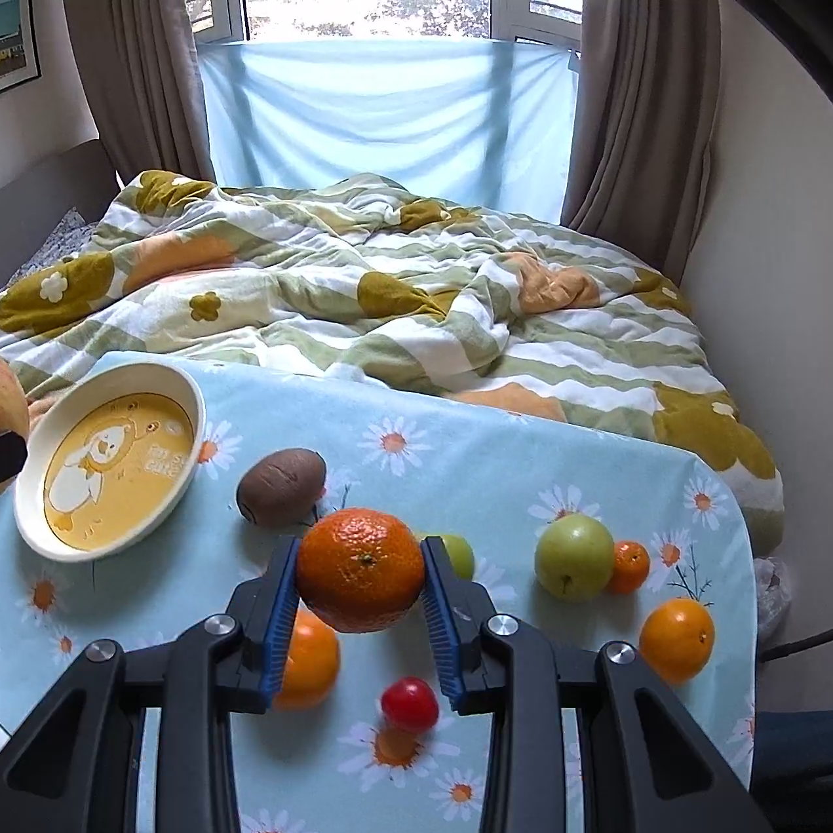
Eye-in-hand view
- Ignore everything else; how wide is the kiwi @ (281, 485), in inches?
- 2.1 inches.
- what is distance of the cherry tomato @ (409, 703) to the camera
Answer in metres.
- 0.179 metres.
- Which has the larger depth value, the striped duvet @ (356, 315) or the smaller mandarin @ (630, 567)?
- The striped duvet.
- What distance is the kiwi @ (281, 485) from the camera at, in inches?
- 9.9 inches.
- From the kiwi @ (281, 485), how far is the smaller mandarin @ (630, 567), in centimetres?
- 23.2 centimetres.
